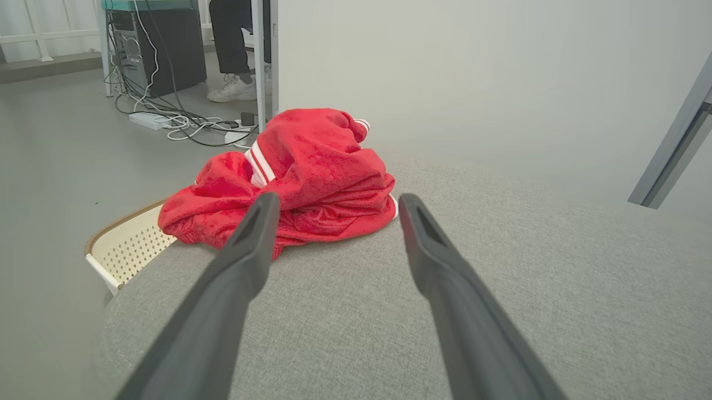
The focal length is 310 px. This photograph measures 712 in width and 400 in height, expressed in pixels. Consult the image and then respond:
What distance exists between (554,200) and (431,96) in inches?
18.19

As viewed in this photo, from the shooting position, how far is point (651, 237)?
368 mm

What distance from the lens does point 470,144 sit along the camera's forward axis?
2.674 ft

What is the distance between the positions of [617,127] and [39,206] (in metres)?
1.588

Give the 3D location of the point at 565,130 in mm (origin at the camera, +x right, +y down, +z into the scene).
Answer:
(470, -157, 707)

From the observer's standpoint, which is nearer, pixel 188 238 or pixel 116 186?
pixel 188 238

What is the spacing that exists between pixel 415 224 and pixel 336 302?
20.1cm

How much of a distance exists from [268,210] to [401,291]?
0.699 feet

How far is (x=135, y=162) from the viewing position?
1.189m

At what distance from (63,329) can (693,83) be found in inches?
52.79

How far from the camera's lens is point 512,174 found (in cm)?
49.4

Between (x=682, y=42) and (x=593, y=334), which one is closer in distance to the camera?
(x=593, y=334)

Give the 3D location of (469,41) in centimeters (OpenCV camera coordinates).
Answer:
(25.9, -36.4, 70.5)

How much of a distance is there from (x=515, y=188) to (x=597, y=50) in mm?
418

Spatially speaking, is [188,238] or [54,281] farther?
[54,281]

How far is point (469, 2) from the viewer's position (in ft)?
2.198

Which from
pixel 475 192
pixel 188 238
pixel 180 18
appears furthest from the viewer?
pixel 180 18

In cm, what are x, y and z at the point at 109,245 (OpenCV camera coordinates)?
(-50.1, 9.4, 62.4)

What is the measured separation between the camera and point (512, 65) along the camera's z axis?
27.22 inches

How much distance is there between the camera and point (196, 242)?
0.327 m

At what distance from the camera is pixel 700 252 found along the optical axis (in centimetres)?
34.9

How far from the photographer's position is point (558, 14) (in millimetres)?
615

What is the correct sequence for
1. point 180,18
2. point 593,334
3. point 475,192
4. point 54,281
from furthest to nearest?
point 180,18, point 54,281, point 475,192, point 593,334
